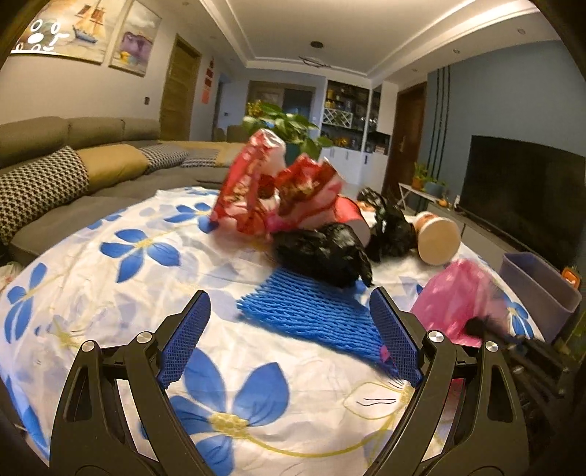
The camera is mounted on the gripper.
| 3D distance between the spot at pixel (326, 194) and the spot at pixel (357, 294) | 10.9 centimeters |
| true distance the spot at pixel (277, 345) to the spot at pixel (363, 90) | 536.2 centimeters |
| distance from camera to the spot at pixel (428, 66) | 216.3 centimeters |
